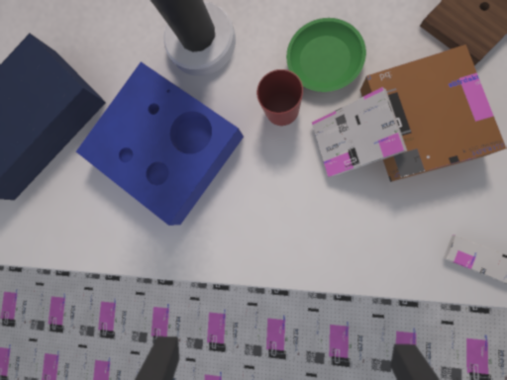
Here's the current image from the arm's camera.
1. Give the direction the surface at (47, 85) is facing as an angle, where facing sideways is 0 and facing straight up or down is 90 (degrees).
approx. 90 deg
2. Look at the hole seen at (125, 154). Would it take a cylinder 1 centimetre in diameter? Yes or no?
yes
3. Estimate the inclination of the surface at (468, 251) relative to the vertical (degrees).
approx. 90 deg
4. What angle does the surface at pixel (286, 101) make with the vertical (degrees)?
approx. 90 deg
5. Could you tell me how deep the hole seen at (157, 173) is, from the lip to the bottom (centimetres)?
approx. 1 centimetre
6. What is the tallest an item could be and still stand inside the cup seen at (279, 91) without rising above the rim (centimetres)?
approx. 5 centimetres
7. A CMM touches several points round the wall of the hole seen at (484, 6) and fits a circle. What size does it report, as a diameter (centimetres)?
approx. 1 centimetre
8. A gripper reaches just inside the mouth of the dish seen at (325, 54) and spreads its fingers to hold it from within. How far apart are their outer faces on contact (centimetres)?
approx. 8 centimetres
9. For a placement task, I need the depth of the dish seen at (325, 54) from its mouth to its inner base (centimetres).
approx. 1 centimetre
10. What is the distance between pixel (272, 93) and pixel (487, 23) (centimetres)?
approx. 25 centimetres
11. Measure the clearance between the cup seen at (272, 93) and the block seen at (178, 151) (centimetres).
approx. 3 centimetres
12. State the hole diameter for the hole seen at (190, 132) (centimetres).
approx. 5 centimetres
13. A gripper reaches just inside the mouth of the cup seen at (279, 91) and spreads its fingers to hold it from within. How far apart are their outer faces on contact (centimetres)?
approx. 5 centimetres
